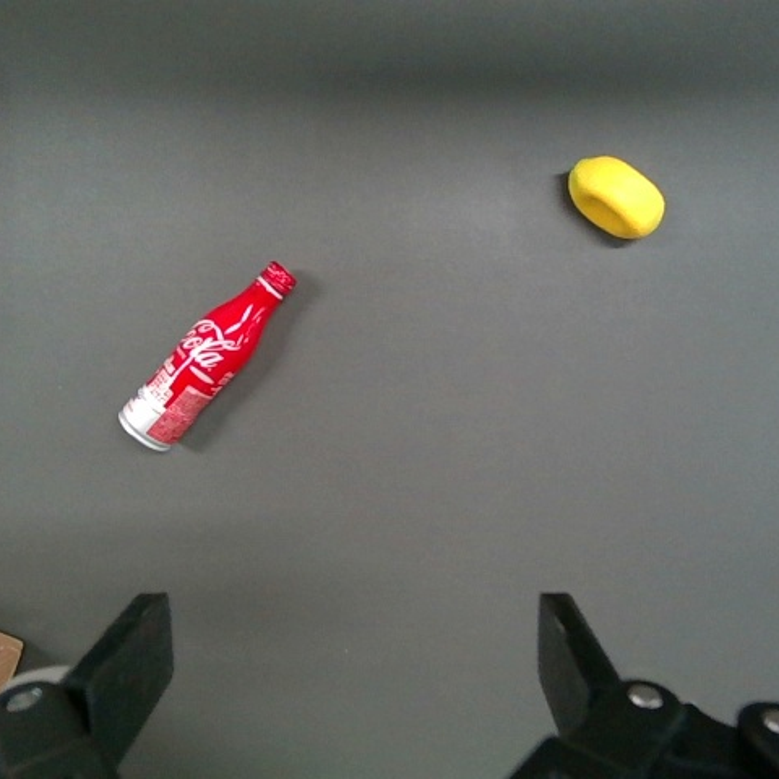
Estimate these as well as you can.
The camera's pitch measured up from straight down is 5 degrees.
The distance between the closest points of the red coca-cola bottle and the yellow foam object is 9 inches.
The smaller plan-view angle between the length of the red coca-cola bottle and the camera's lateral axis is 48 degrees.
